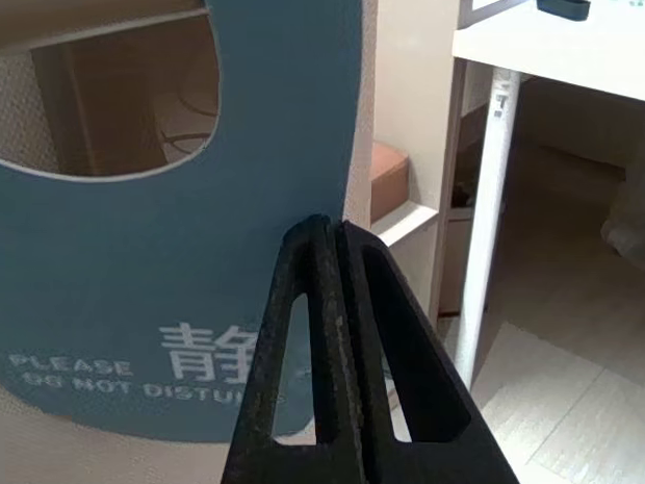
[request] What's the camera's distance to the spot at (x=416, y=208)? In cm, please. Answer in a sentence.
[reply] It's roughly 118.9 centimetres from the lens.
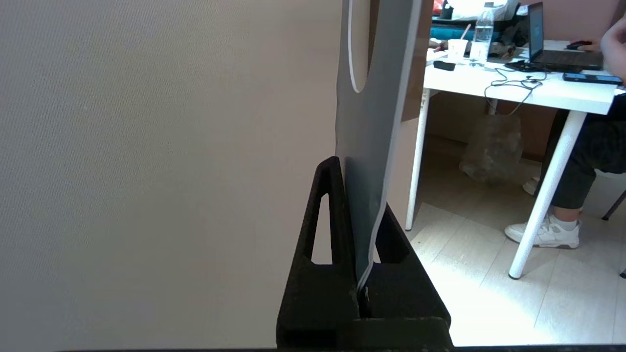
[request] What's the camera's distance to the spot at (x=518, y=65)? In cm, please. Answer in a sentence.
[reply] It's roughly 119.3 centimetres from the lens.
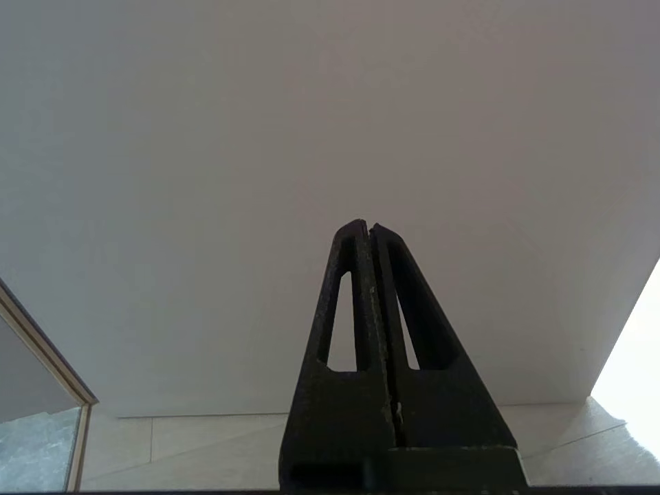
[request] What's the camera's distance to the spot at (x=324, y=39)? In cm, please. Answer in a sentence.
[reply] It's roughly 42.4 centimetres from the lens.
